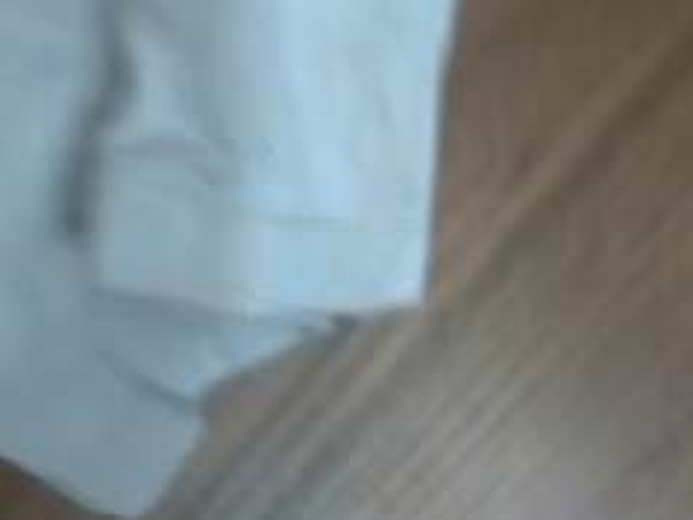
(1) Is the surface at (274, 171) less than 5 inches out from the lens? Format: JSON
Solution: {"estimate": false}
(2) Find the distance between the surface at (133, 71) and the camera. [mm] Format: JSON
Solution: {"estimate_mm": 297}
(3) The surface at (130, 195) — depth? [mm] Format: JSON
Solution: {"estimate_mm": 299}
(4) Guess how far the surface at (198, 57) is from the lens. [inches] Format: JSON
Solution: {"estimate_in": 11.9}
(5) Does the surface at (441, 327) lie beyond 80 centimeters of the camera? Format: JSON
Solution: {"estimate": false}
